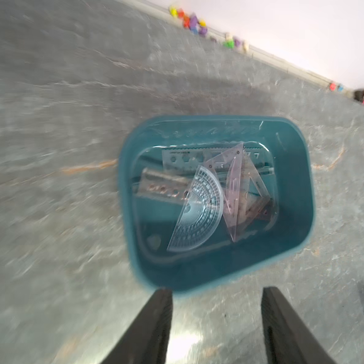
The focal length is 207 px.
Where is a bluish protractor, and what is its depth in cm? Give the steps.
Position in the image: (200, 210)
Opposite edges: (182, 207), (220, 220)
Size in the image = √((220 - 182)² + (220 - 207)²) = 40 px
Real size ≈ 5.7 cm
Distance from the camera = focal length · real size / size in the image = 207 · 5.7 / 40 = 29.5 cm
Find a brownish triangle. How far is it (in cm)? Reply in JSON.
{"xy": [234, 190], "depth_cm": 30.7}
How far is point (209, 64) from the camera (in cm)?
30.0
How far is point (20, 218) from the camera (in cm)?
19.8
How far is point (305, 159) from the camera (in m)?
0.292
